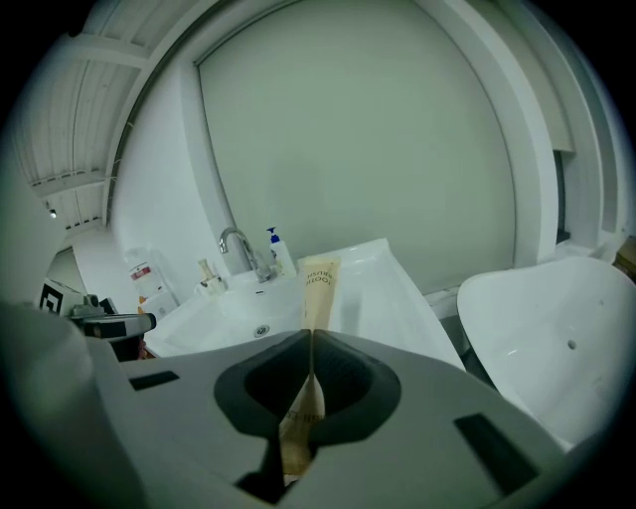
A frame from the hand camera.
The estimated depth of the spot at (397, 304) from the camera is 26.1 cm.
The actual distance between the spot at (430, 350) and the spot at (423, 163) is close to 67.4 cm.
The difference in camera distance, the spot at (247, 163) minus the spot at (330, 116), is 14.5 cm.
Relative to the camera, the spot at (430, 350) sits at a depth of 15.0 cm.
Measured from the camera, the spot at (423, 163) is 49.0 cm away.
